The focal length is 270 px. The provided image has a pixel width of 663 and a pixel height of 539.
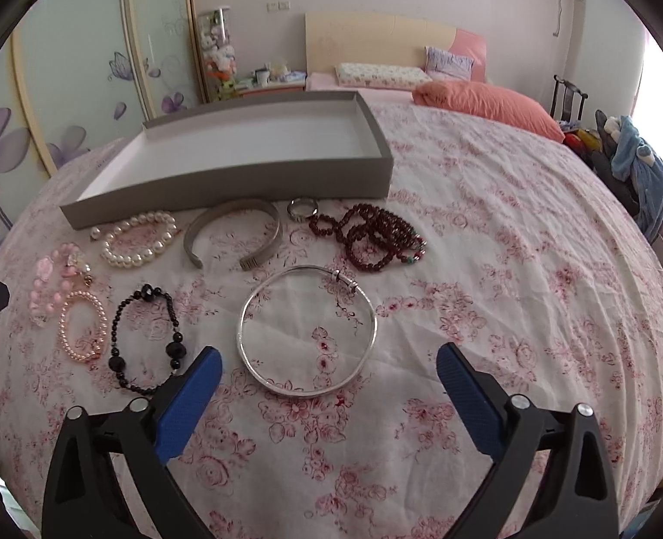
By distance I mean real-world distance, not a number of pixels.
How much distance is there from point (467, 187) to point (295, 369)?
0.20 m

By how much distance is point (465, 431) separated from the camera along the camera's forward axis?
3.70 inches

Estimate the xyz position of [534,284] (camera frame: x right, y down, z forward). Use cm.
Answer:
(13.7, 1.0, 14.2)

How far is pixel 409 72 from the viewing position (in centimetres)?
144.4

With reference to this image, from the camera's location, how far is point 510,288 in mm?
142

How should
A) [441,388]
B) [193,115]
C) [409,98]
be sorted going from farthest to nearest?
[409,98] → [193,115] → [441,388]

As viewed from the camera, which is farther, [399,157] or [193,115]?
[193,115]

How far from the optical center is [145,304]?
0.14 metres

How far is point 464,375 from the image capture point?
0.08 metres

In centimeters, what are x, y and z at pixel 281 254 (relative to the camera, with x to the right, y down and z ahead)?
(-3.0, -0.9, 16.0)

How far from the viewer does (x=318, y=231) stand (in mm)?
168

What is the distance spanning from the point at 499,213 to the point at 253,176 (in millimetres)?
193

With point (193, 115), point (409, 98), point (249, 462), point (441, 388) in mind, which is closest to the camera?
point (249, 462)

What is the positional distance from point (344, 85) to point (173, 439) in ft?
5.99

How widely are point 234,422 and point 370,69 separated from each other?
201.0 cm

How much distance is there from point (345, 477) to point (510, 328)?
0.383 feet

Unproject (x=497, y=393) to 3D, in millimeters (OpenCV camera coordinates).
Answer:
(53, 39, 67)

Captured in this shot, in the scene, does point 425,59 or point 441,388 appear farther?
point 425,59

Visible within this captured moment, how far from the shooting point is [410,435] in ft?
0.32

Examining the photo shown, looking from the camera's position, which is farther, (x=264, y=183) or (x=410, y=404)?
(x=264, y=183)

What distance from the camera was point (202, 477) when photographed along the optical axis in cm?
8.1

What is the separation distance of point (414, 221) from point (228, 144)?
0.723 feet

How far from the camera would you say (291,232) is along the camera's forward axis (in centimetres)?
17.3
